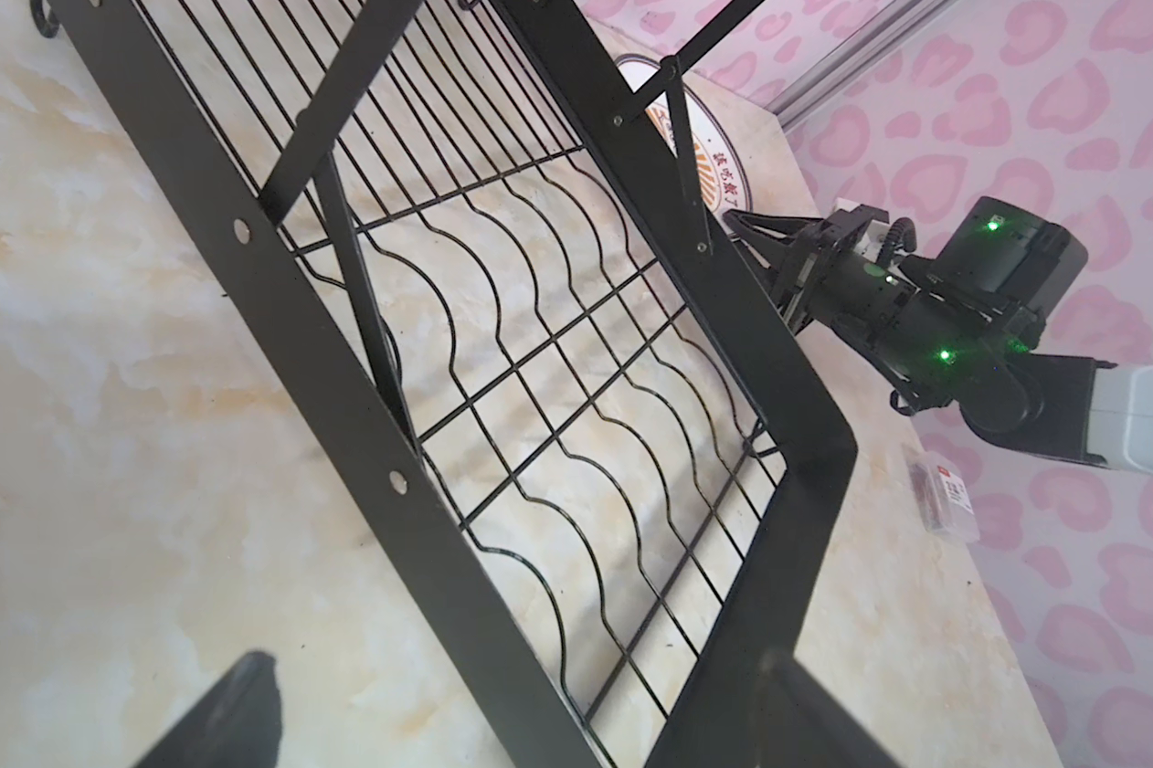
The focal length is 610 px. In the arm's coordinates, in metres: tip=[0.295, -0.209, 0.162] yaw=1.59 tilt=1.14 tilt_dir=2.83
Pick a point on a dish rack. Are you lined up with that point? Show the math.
Dish rack: pixel (555, 389)
Spot straight below the gripper: (228, 730)
Offset right in the image ≈ 0.123 m
Offset up in the image ≈ 0.144 m
Image right, in the arm's axes = (cos(yaw), sin(yaw)) = (cos(1.59), sin(1.59)) = (-0.019, 1.000)
Image up, in the arm's axes = (-sin(yaw), cos(yaw)) = (-1.000, -0.019)
Move = offset right · image right + offset up · image up = 0.123 · (-0.019, 1.000) + 0.144 · (-1.000, -0.019) = (-0.146, 0.120) m
Target = tip + move = (0.295, -0.209) + (-0.146, 0.120) = (0.149, -0.089) m
Length of the move = √((-0.146)² + 0.120²) = 0.189 m
Lined up (within 0.02 m)? 0.189 ≥ 0.02, so no
